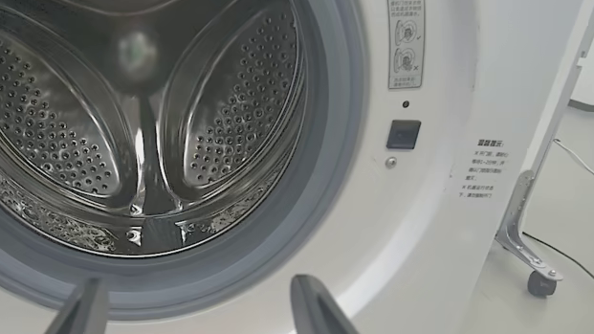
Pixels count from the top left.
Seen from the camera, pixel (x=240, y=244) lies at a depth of 15.1 inches.
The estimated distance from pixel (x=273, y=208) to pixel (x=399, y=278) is 5.0 inches.
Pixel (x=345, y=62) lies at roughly 13.3 inches from the camera.
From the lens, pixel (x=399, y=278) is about 16.2 inches away.
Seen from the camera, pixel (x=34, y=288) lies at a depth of 13.2 inches.
